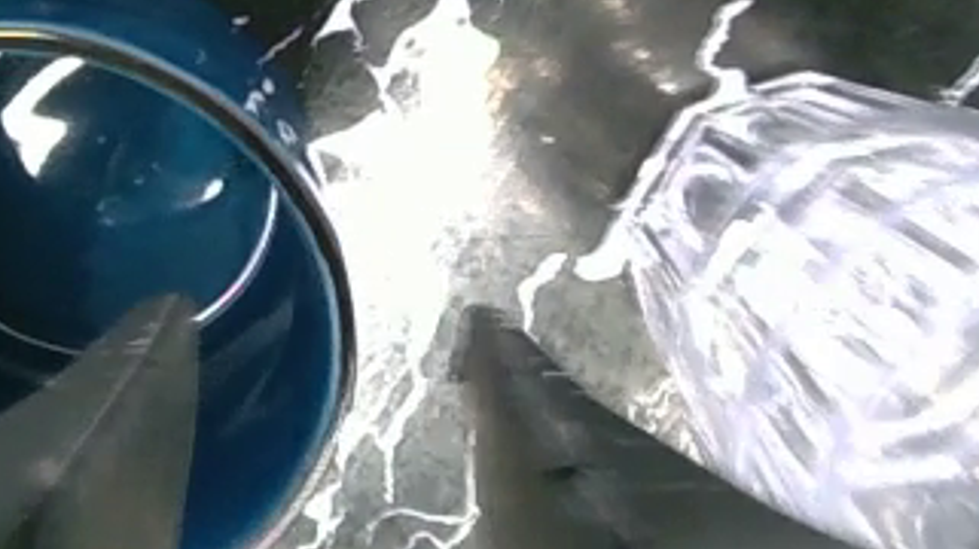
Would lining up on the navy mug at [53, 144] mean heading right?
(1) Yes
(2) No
2
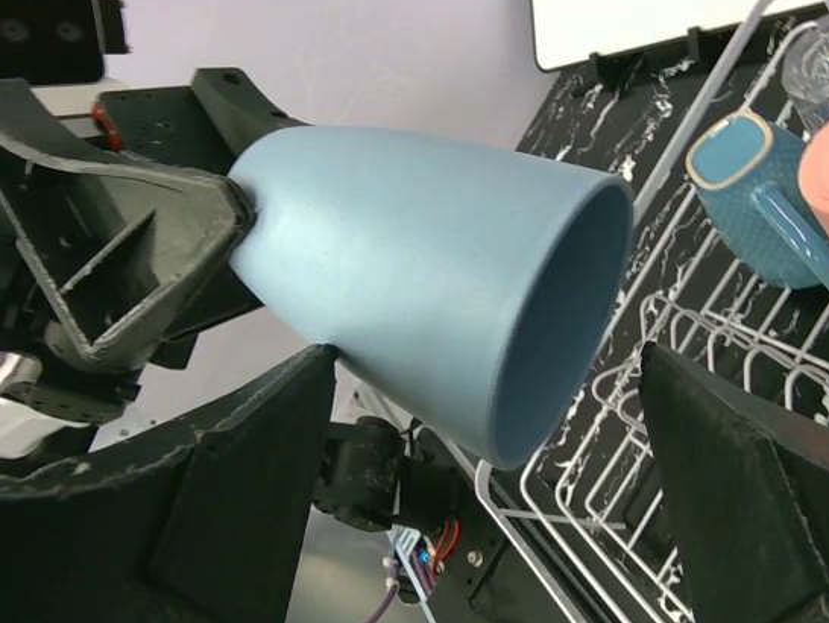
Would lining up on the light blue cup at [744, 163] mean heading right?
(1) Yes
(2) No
1
